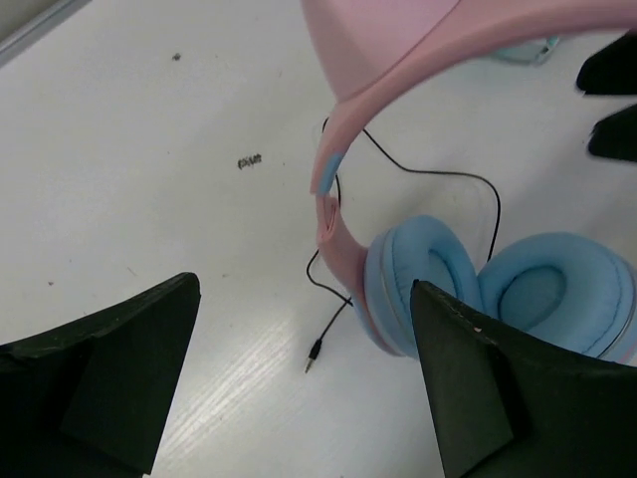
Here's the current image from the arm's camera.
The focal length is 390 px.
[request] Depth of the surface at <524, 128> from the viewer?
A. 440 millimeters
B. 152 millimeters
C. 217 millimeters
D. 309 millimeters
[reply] A
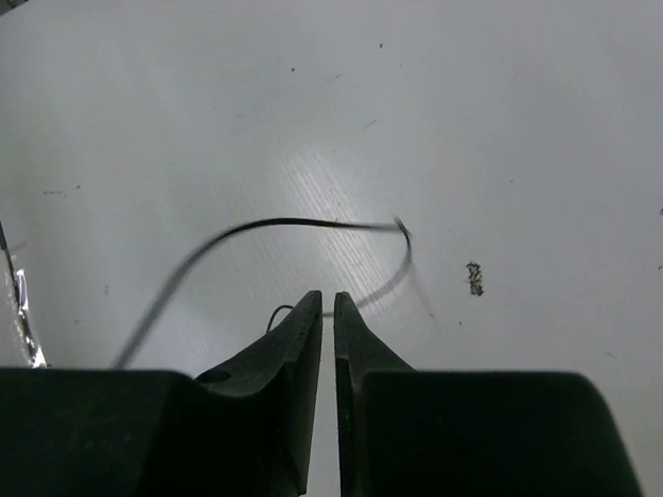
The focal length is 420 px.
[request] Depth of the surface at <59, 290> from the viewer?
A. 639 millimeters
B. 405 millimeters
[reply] B
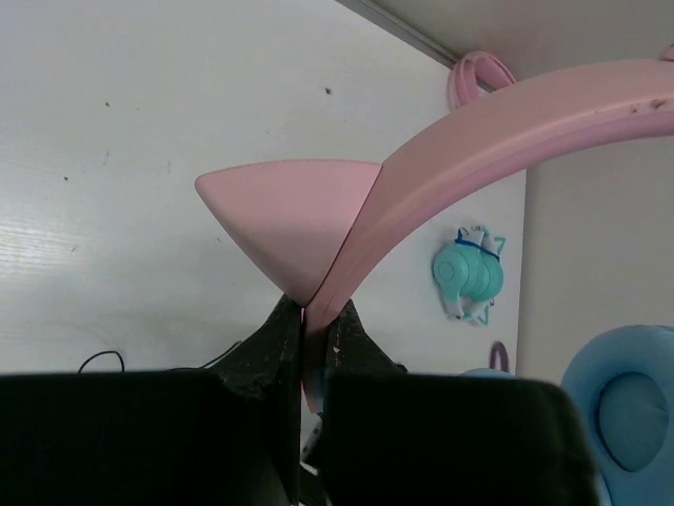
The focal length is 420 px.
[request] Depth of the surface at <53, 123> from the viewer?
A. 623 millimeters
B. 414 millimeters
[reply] B
